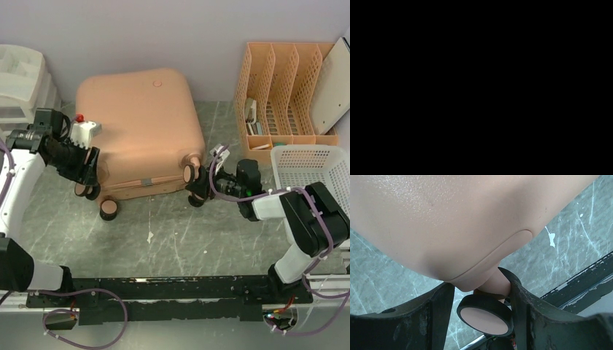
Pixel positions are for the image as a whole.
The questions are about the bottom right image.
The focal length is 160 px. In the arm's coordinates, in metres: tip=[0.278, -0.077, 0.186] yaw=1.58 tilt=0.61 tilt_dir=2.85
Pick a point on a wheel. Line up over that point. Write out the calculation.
Wheel: pixel (484, 315)
Spot straight below the gripper: (481, 281)
Offset right in the image ≈ 0.000 m
Offset up in the image ≈ -0.025 m
Image right, in the arm's axes = (cos(yaw), sin(yaw)) = (cos(1.58), sin(1.58)) = (-0.009, 1.000)
Image up, in the arm's axes = (-sin(yaw), cos(yaw)) = (-1.000, -0.009)
Move = offset right · image right + offset up · image up = 0.000 · (-0.009, 1.000) + (-0.025) · (-1.000, -0.009) = (0.025, 0.000) m
Target = tip + move = (0.278, -0.077) + (0.025, 0.000) = (0.303, -0.077) m
Length of the move = √(0.025² + 0.000²) = 0.025 m
Lined up before the move (within 0.02 m)? 0.025 ≥ 0.02, so no
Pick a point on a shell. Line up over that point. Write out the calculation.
Shell: pixel (443, 222)
Spot straight below the gripper: (481, 281)
Offset right in the image ≈ -0.027 m
Offset up in the image ≈ 0.057 m
Image right, in the arm's axes = (cos(yaw), sin(yaw)) = (cos(1.58), sin(1.58)) = (-0.009, 1.000)
Image up, in the arm's axes = (-sin(yaw), cos(yaw)) = (-1.000, -0.009)
Move = offset right · image right + offset up · image up = -0.027 · (-0.009, 1.000) + 0.057 · (-1.000, -0.009) = (-0.057, -0.028) m
Target = tip + move = (0.278, -0.077) + (-0.057, -0.028) = (0.221, -0.105) m
Length of the move = √((-0.057)² + (-0.028)²) = 0.064 m
Lined up before the move (within 0.02 m)? 0.064 ≥ 0.02, so no
